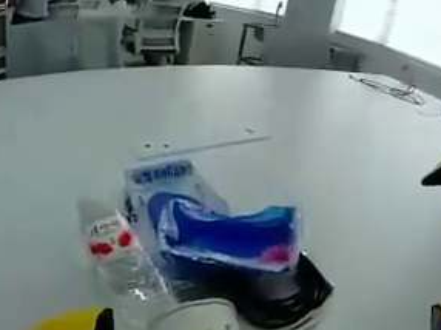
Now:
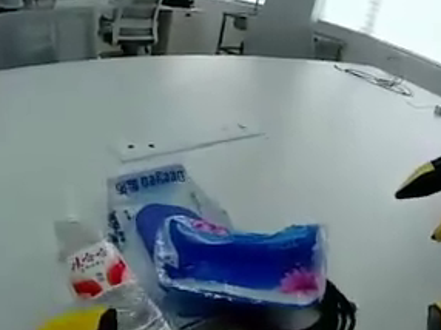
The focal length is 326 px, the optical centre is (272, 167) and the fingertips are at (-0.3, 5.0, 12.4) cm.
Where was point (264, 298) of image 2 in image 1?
[244, 264]
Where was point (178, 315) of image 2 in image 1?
[174, 278]
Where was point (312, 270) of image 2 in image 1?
[288, 245]
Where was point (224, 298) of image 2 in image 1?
[210, 262]
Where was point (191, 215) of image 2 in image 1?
[195, 201]
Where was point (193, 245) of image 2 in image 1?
[191, 222]
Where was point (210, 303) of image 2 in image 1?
[199, 267]
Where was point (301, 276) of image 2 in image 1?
[279, 250]
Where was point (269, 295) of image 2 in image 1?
[249, 262]
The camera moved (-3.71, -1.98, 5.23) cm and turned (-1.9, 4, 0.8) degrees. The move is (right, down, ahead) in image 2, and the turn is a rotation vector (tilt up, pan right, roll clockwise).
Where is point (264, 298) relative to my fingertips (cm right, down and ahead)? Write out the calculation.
In image 1: (244, 264)
Lens distortion: too large to triangulate
Depth ≈ 22.7 cm
Right of the camera ≈ -0.6 cm
Down from the camera ≈ 9.7 cm
From the fingertips = (right, down, depth) - fingertips = (-0.6, 9.7, 22.7) - (-0.3, 5.0, 12.4) = (-0.3, 4.7, 10.3) cm
If I closed now, would that point be between the fingertips? no
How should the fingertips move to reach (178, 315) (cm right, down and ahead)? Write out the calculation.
In image 1: (174, 278)
Lens distortion: too large to triangulate
Depth ≈ 23.4 cm
Right of the camera ≈ -7.6 cm
Down from the camera ≈ 11.8 cm
From the fingertips = (right, down, depth) - fingertips = (-7.6, 11.8, 23.4) - (-0.3, 5.0, 12.4) = (-7.3, 6.8, 11.0) cm
If I closed now, would that point be between the fingertips? no
